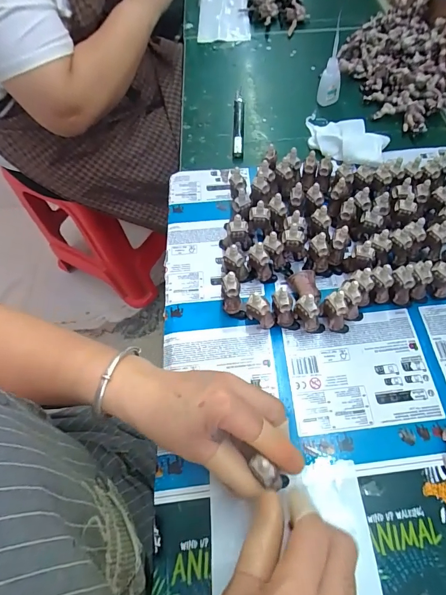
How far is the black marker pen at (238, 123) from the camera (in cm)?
53.4
